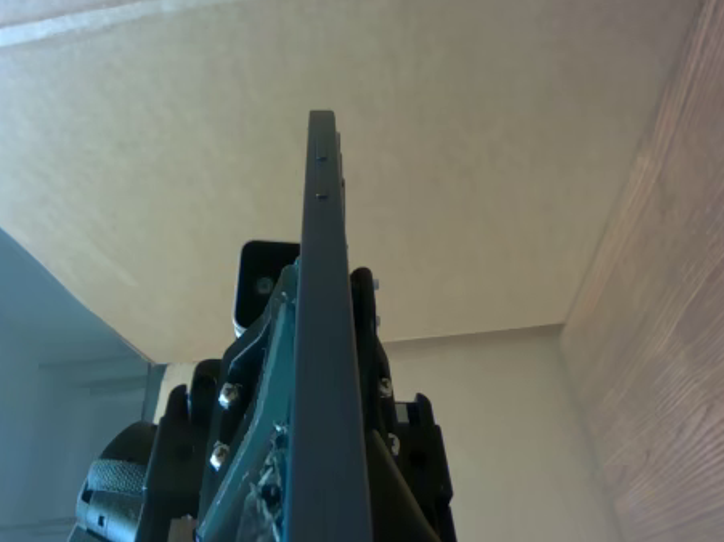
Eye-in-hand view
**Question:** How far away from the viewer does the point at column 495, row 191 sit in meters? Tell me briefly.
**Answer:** The depth is 0.619 m.

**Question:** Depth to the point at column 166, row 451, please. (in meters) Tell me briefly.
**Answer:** 0.180 m, roughly.

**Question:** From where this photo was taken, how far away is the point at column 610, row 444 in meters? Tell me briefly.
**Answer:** Close to 0.807 m.

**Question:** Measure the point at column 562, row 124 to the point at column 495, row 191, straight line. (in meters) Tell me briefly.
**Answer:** Estimated: 0.111 m.

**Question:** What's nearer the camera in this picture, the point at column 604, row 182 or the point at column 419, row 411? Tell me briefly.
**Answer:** The point at column 419, row 411, I think.

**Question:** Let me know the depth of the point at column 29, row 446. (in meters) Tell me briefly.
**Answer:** Its depth is about 2.397 m.

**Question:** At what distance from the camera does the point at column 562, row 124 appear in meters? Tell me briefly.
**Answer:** About 0.536 m from the camera.

